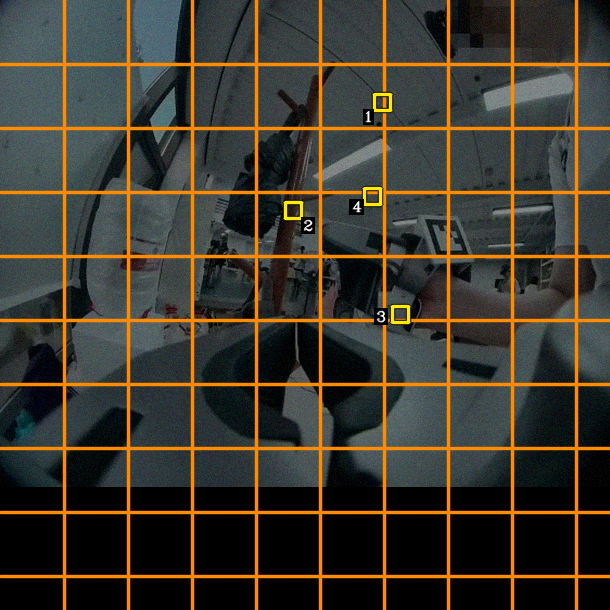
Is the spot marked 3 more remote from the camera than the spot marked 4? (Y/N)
N.
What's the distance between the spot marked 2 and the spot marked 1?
73.5 inches.
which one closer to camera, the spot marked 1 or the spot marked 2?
The spot marked 2.
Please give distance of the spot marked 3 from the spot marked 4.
143.2 inches.
